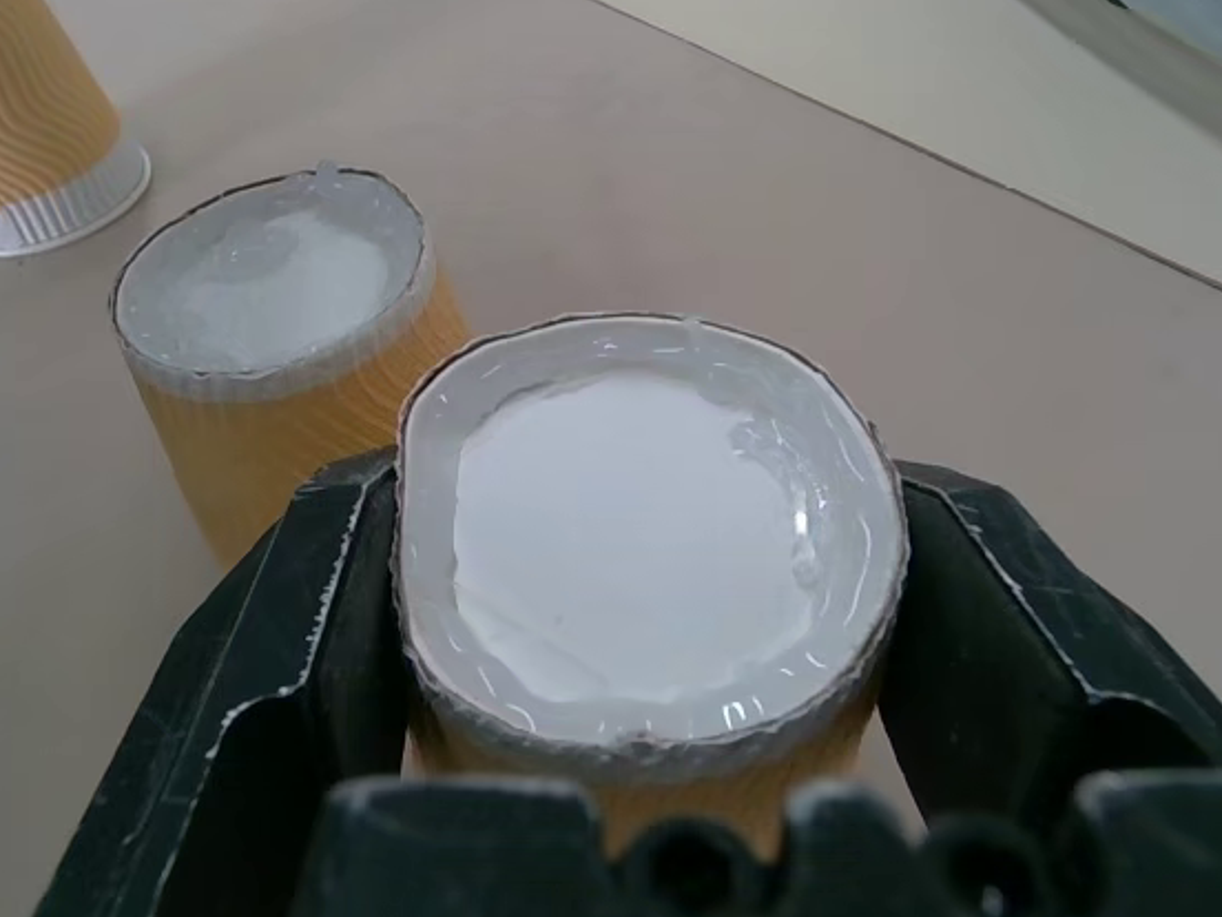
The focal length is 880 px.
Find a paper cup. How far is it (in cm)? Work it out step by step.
Position in the image: (280, 320)
Opposite edges: (150, 417), (440, 272)
Apparent size = sqrt((440 - 150)**2 + (417 - 272)**2) = 324 px
Physical size ~ 5.4 cm
Distance from the camera = focal length * physical size / apparent size = 880 * 5.4 / 324 = 14.7 cm
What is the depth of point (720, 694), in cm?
7.2
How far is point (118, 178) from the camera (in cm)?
29.4
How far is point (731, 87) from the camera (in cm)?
33.2
